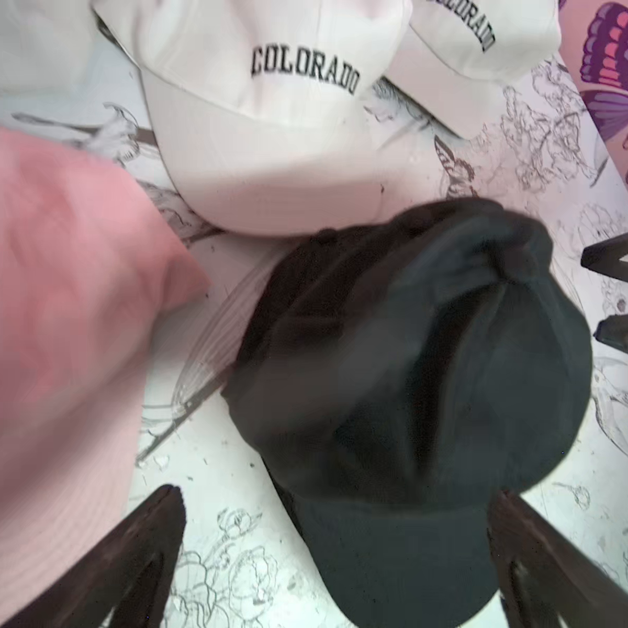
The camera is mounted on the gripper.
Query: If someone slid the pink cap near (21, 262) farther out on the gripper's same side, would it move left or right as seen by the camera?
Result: Left.
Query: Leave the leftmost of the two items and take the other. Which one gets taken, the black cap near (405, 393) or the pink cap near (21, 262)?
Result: The black cap.
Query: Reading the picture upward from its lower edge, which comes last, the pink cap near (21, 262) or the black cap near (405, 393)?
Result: The pink cap.
